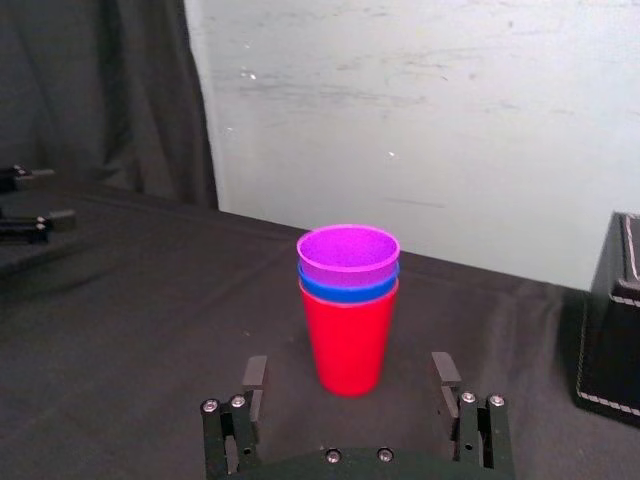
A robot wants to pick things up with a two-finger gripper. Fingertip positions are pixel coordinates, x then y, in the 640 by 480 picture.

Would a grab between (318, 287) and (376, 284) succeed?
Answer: No

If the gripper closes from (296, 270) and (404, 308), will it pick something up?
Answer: Yes

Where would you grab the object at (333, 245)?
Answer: [[283, 286], [413, 286]]

